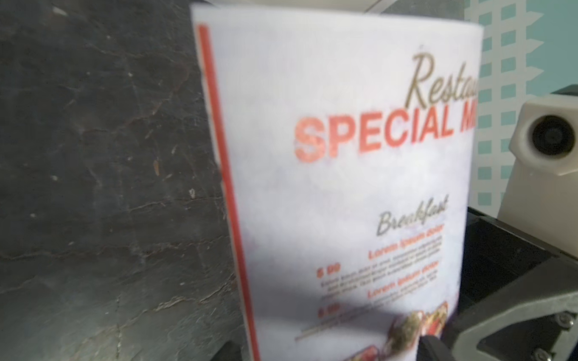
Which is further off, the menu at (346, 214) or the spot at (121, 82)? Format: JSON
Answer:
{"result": "spot at (121, 82)"}
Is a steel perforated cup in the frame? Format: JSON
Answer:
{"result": false}
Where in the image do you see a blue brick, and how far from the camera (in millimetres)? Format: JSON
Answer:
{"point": null, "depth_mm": null}
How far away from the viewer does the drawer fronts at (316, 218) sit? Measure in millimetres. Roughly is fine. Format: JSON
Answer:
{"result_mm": null}
